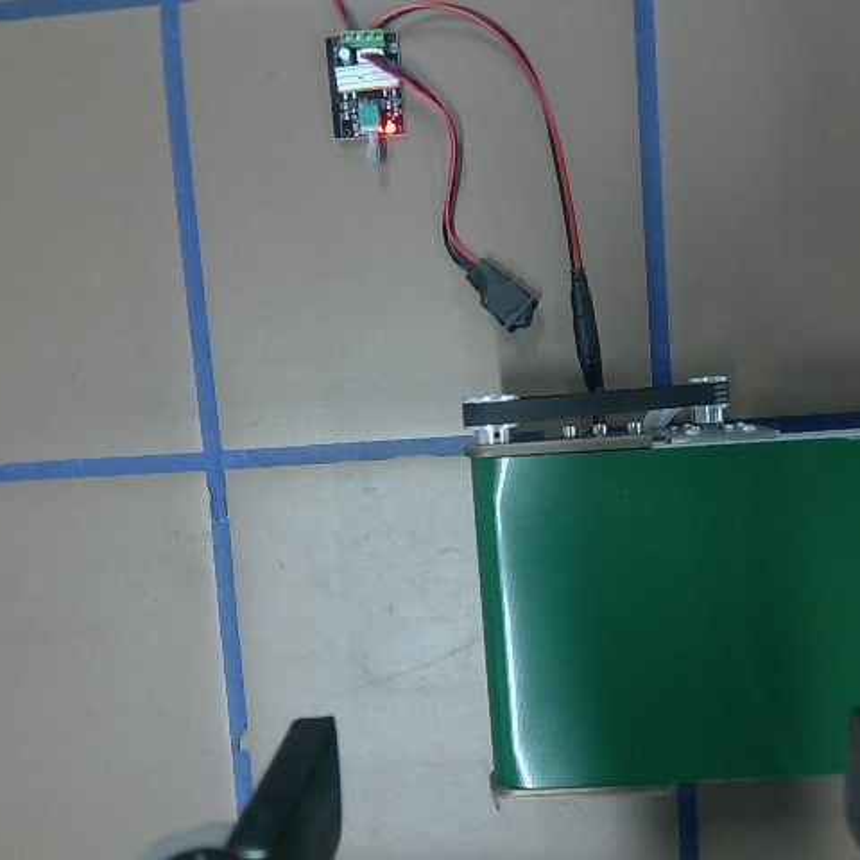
To line the tool tip up with the small circuit board at [366, 94], do you move up or down in the image?
Go up to aim at the small circuit board at [366, 94].
Please say whether the small circuit board at [366, 94] lies to the right of the robot's hand.
no
Distance of the small circuit board at [366, 94] from the lens in centimetres?
41.2 centimeters, roughly.
